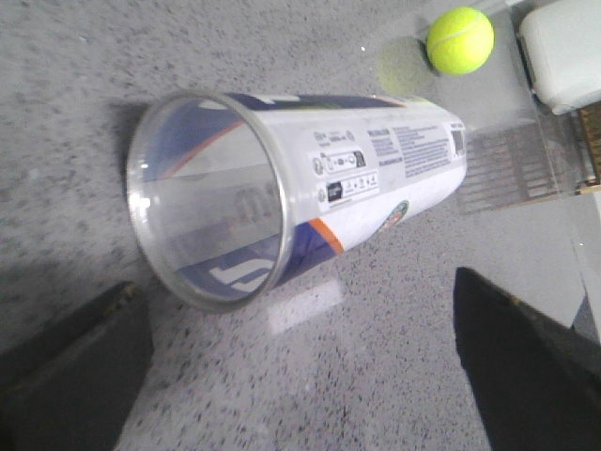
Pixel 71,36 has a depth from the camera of 177 mm.
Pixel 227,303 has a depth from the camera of 183 mm.
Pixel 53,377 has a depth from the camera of 68 mm.
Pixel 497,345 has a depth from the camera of 89 mm.
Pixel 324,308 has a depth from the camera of 257 mm.
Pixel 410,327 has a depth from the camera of 328 mm.
